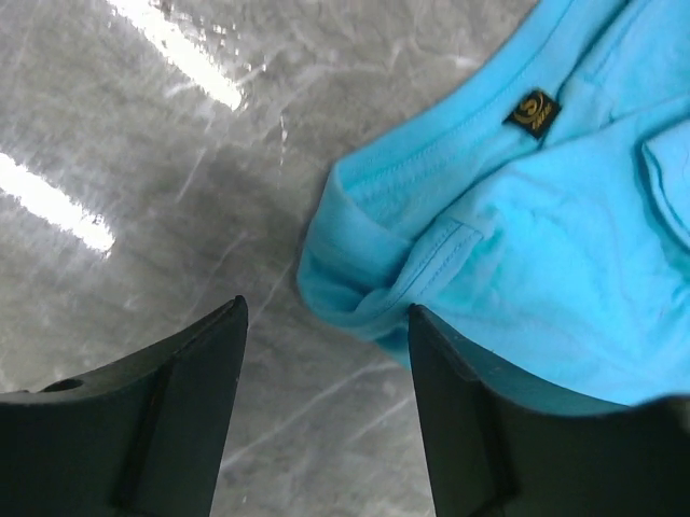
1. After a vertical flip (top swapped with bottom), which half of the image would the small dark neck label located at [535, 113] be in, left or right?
Right
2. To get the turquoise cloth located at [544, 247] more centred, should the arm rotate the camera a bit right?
Yes
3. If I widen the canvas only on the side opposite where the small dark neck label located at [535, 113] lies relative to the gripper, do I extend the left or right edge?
Left
